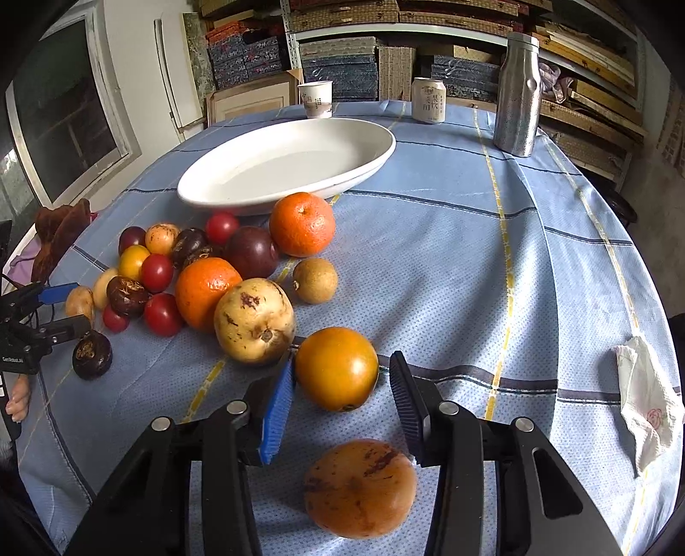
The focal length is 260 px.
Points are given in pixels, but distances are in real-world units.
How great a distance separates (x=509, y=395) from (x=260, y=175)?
318 mm

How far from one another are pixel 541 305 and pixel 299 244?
0.542 feet

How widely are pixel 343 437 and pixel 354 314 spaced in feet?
0.237

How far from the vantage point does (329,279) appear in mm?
154

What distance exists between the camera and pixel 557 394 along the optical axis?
0.326 feet

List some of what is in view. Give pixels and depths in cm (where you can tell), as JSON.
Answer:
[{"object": "white oval plate", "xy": [278, 163], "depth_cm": 30.1}, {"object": "can", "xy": [428, 101], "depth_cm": 36.2}, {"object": "paper cup", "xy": [315, 99], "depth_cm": 42.4}, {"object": "orange-yellow fruit", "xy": [336, 368], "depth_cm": 10.3}, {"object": "blotchy tan fruit", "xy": [255, 321], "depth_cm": 11.4}, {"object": "metal flask", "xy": [516, 94]}]

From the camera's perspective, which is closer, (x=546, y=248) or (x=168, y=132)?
(x=546, y=248)

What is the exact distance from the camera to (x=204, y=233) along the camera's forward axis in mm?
200

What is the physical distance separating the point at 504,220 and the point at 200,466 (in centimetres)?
28.7

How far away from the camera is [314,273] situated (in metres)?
0.151

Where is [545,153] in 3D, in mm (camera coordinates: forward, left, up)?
(305, -344, 236)

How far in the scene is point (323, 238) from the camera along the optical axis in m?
0.177

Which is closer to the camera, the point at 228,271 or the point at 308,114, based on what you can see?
the point at 228,271

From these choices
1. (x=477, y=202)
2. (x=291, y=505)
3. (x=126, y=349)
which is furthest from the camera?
(x=477, y=202)

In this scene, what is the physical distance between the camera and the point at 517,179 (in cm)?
24.1

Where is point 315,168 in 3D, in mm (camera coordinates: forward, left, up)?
(276, 32, 140)

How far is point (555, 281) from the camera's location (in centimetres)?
14.1

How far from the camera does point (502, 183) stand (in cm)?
24.6
